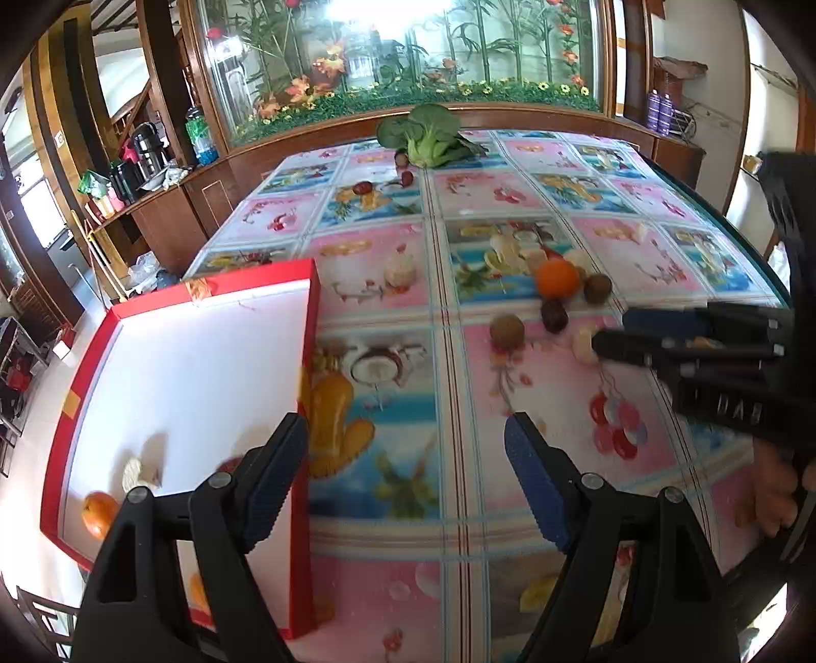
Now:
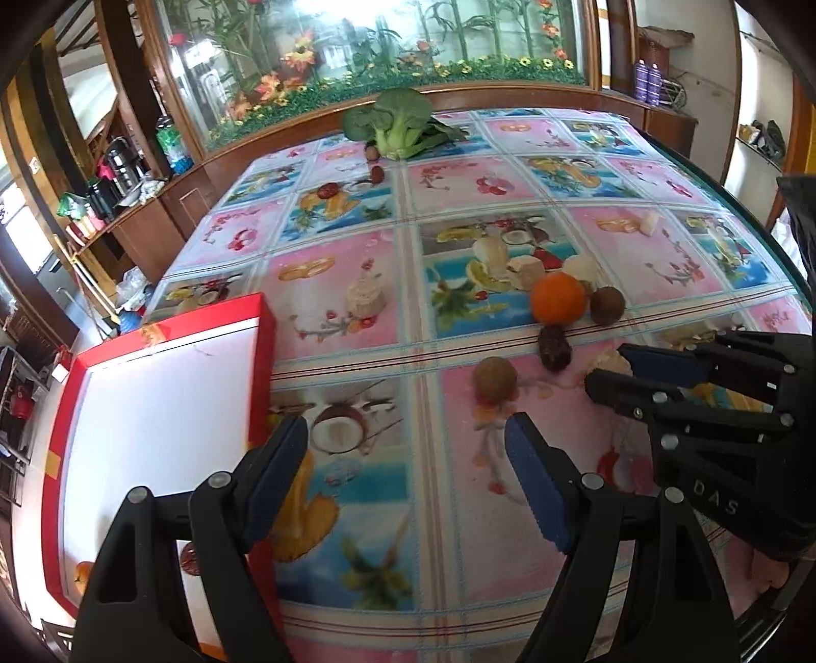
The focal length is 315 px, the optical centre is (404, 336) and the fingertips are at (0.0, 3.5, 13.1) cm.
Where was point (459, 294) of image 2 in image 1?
[478, 274]
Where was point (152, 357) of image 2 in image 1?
[193, 310]
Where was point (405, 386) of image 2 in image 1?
[433, 337]
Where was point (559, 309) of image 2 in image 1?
[559, 286]
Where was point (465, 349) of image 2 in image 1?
[482, 312]
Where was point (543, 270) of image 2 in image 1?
[547, 259]
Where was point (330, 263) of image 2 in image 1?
[367, 245]
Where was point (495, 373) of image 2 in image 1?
[508, 327]
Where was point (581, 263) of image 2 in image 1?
[578, 255]
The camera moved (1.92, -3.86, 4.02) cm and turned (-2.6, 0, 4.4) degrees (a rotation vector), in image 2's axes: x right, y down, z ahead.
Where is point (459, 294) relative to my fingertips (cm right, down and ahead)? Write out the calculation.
In image 1: (478, 274)
Lens distortion: small
With the camera's turn undone = (478, 274) rotated by (2.6, 0, -4.4) degrees = (473, 253)
Shift in y = 253 - 294 = -41 px
Pixels from centre = 253 - 336 = -83 px
Depth = (focal length * move down - pixels from centre * move ahead) / shift = (315 * (-3.86) - (-83) * 4.02) / (-41) = (-1215.9 - (-333.66)) / (-41) = -882.24 / (-41) = 21.5 cm
Right of the camera = (x - centre x) * depth / focal length = (459 - 404) * 21.5 / 315 = 3.8 cm
Down from the camera = (y - centre y) * depth / focal length = (294 - 336) * 21.5 / 315 = -2.9 cm
Offset = (right, down, depth) - fingertips = (3.8, -2.9, 21.5) - (0.0, 3.5, 13.1) = (3.8, -6.4, 8.4) cm
Would closing now pinch that exact spot? no
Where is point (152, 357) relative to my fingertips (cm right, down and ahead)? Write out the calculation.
In image 1: (193, 310)
Lens distortion: too large to triangulate
Depth ≈ 21.4 cm
Right of the camera ≈ -22.7 cm
Down from the camera ≈ 1.9 cm
Offset = (right, down, depth) - fingertips = (-22.7, 1.9, 21.4) - (0.0, 3.5, 13.1) = (-22.7, -1.6, 8.3) cm
Would closing now pinch that exact spot? no
